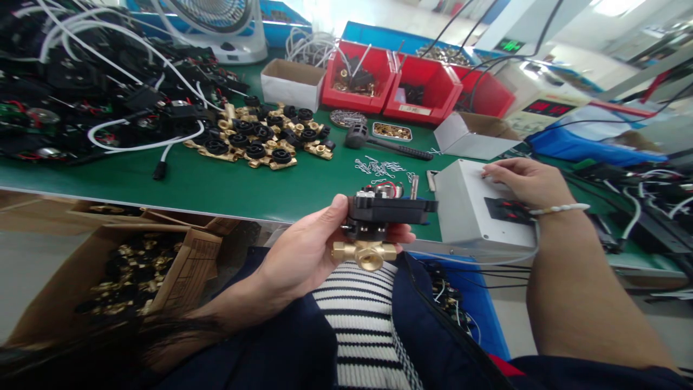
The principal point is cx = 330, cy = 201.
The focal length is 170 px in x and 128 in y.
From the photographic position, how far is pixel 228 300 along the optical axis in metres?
0.136

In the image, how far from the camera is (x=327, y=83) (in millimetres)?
406

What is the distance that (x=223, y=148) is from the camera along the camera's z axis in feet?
0.970

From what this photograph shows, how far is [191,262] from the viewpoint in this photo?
0.461 meters

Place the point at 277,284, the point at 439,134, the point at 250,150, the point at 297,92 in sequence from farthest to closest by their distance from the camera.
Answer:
the point at 439,134 > the point at 297,92 > the point at 250,150 > the point at 277,284

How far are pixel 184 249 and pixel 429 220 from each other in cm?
59.0

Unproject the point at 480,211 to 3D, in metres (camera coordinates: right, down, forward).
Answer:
(0.223, 0.020, 0.254)

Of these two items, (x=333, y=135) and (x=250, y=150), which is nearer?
(x=250, y=150)

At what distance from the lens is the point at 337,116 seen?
44.5cm

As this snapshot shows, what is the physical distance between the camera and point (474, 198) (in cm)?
26.7

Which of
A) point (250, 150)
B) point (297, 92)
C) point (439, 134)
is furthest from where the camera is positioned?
point (439, 134)

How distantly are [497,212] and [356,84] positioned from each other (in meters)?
0.536

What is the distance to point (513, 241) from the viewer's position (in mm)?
231

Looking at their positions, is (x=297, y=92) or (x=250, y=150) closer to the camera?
(x=250, y=150)

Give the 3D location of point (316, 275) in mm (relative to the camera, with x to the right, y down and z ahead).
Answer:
(-11, 84, 147)

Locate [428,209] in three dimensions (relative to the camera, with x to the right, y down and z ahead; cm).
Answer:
(6.3, 0.7, 11.0)

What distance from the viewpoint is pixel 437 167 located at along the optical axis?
40.4 centimetres

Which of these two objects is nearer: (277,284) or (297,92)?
(277,284)

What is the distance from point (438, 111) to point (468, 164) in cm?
26.2

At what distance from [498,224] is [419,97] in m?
0.573

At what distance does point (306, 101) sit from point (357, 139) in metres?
0.198

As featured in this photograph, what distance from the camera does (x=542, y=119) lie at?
438 mm

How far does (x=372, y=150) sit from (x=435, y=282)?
83.1 cm
